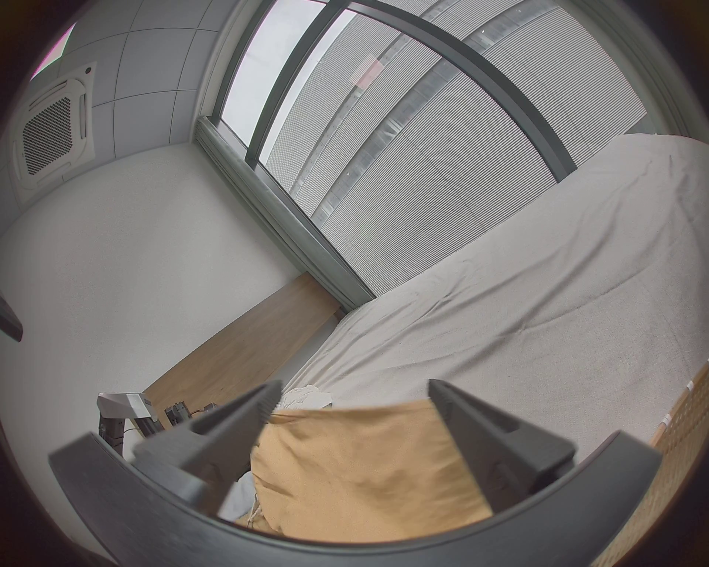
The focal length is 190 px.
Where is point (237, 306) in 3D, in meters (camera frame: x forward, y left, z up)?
(1.101, 0.736, -0.137)

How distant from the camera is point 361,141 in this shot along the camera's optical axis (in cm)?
96.2

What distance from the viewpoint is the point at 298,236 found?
4.322 feet

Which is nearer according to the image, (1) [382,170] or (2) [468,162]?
(2) [468,162]

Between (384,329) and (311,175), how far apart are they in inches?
46.38

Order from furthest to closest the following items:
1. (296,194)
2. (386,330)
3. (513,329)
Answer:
(296,194) → (386,330) → (513,329)

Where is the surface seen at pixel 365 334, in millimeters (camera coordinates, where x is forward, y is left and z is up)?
(802, -53, -214)

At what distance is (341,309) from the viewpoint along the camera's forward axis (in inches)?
59.49

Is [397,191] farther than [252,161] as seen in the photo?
No

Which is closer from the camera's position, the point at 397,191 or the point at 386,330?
the point at 386,330

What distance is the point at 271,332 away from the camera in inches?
43.62

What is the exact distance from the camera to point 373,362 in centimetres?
54.1

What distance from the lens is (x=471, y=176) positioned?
0.77 meters

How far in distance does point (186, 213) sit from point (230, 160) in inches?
22.25

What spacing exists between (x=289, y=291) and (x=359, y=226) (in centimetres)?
66.7

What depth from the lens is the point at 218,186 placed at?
1.38m

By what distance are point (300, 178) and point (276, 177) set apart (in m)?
0.28

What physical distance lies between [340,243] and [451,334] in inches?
44.45

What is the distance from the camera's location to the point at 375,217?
3.791ft

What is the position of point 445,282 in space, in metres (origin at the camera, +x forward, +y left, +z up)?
(0.653, -0.334, 0.009)

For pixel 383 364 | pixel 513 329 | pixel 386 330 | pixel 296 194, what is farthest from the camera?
pixel 296 194

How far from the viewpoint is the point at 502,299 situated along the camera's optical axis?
1.111 feet

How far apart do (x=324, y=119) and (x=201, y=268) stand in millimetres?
1262
